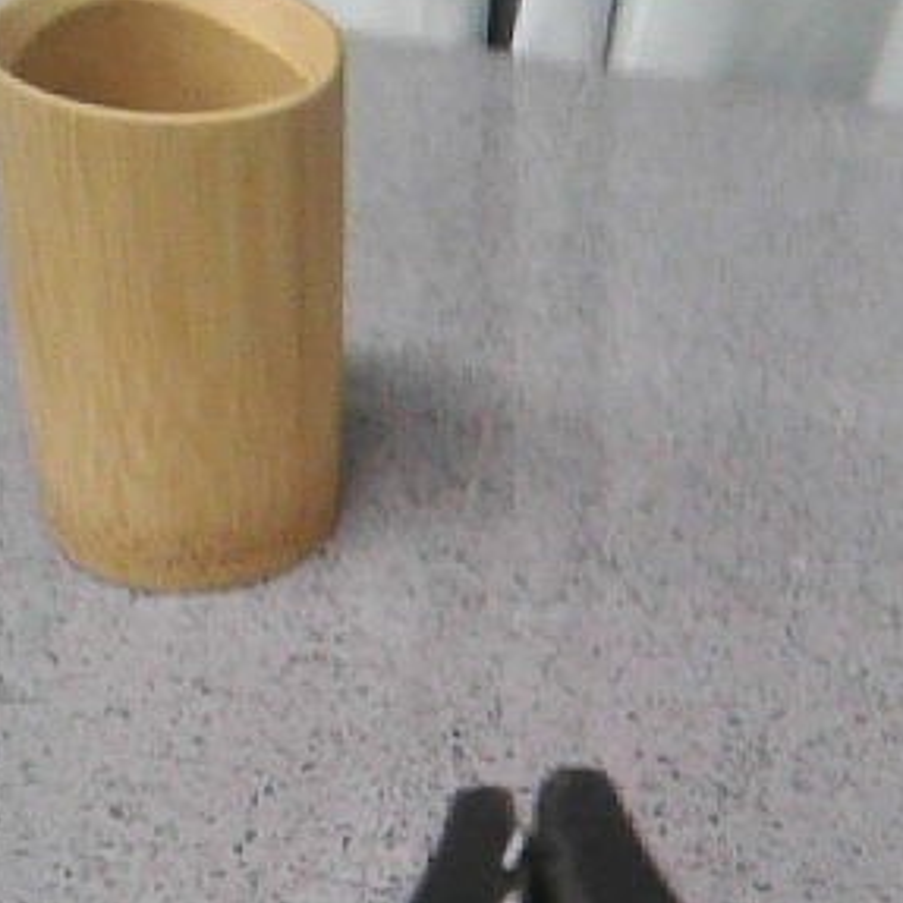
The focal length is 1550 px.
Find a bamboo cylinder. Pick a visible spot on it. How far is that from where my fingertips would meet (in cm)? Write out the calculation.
Where the fingertips would meet: pixel (561, 898), depth ≈ 11.7 cm
Bamboo cylinder: pixel (136, 344), depth ≈ 33.7 cm
Ahead = object depth - fingertip depth = 33.7 - 11.7 = 22.0 cm
Right of the fingertips ≈ -8.7 cm
Down from the fingertips ≈ -6.0 cm
Straight-line distance = √(ahead² + right² + down²) = √(22.0² + (-8.7)² + (-6.0)²) = 24.4 cm
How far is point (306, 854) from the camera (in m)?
0.328
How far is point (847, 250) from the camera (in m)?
0.564
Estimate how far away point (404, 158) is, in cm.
58.8
